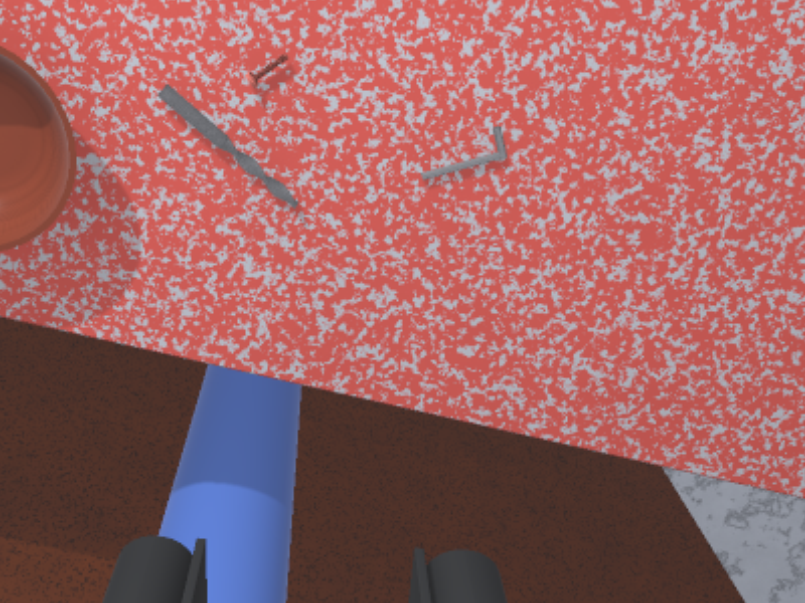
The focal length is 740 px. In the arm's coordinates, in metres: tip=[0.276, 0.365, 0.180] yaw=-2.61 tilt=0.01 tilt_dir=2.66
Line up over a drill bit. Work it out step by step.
Drill bit: pixel (224, 141)
Going straight down, the gripper lands at: (324, 175)
Error right in the picture ≈ -0.046 m
Error up in the picture ≈ 0.015 m
Picture right, in the arm's axes = (cos(yaw), sin(yaw)) = (cos(-2.61), sin(-2.61)) = (-0.862, -0.507)
Picture up, in the arm's axes = (-sin(yaw), cos(yaw)) = (0.507, -0.862)
Move = error right × picture right + error up × picture up = -0.046 × (-0.862, -0.507) + 0.015 × (0.507, -0.862) = (0.047, 0.010) m
New position = tip + move = (0.276, 0.365) + (0.047, 0.010) = (0.323, 0.375) m
Distance to move = √(0.047² + 0.010²) = 0.048 m
Lined up already (within 0.02 m)? 0.048 ≥ 0.02, so no
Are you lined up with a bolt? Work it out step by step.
Bolt: pixel (264, 71)
Going straight down, the gripper lands at: (324, 175)
Error right in the picture ≈ -0.029 m
Error up in the picture ≈ 0.048 m
Picture right, in the arm's axes = (cos(yaw), sin(yaw)) = (cos(-2.61), sin(-2.61)) = (-0.862, -0.507)
Picture up, in the arm's axes = (-sin(yaw), cos(yaw)) = (0.507, -0.862)
Move = error right × picture right + error up × picture up = -0.029 × (-0.862, -0.507) + 0.048 × (0.507, -0.862) = (0.049, -0.027) m
New position = tip + move = (0.276, 0.365) + (0.049, -0.027) = (0.325, 0.338) m
Distance to move = √(0.049² + (-0.027)²) = 0.056 m
Lined up (within 0.02 m)? 0.056 ≥ 0.02, so no
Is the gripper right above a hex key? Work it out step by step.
Hex key: pixel (471, 161)
Going straight down, the gripper lands at: (324, 175)
Error right in the picture ≈ 0.067 m
Error up in the picture ≈ 0.011 m
Picture right, in the arm's axes = (cos(yaw), sin(yaw)) = (cos(-2.61), sin(-2.61)) = (-0.862, -0.507)
Picture up, in the arm's axes = (-sin(yaw), cos(yaw)) = (0.507, -0.862)
Move = error right × picture right + error up × picture up = 0.067 × (-0.862, -0.507) + 0.011 × (0.507, -0.862) = (-0.052, -0.043) m
New position = tip + move = (0.276, 0.365) + (-0.052, -0.043) = (0.224, 0.322) m
Distance to move = √((-0.052)² + (-0.043)²) = 0.067 m
Lined up (within 0.02 m)? 0.067 ≥ 0.02, so no
